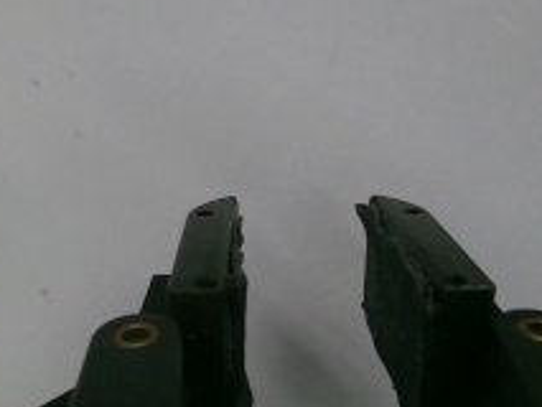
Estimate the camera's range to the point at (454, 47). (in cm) about 18.1 cm
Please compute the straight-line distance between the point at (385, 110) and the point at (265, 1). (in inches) about 2.2 in
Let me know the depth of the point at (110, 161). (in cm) about 14.9 cm
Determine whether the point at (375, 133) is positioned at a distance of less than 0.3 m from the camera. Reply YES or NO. YES
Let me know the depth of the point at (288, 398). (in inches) about 4.9 in
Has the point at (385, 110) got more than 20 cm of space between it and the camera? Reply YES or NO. NO
